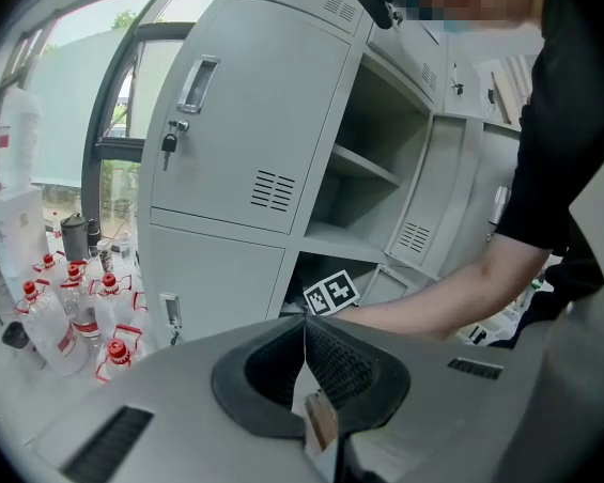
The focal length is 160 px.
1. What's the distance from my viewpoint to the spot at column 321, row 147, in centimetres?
The camera is 27.1 centimetres from the spot at column 321, row 147.
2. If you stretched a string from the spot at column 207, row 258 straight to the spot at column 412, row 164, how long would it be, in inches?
22.4 inches or so.
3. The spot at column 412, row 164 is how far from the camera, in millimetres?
Maybe 387 millimetres.
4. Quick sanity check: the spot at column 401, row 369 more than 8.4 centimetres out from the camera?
no
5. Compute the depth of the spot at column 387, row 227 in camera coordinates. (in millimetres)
That's 452 millimetres.
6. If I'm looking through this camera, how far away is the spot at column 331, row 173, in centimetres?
Estimated at 70.0 centimetres.
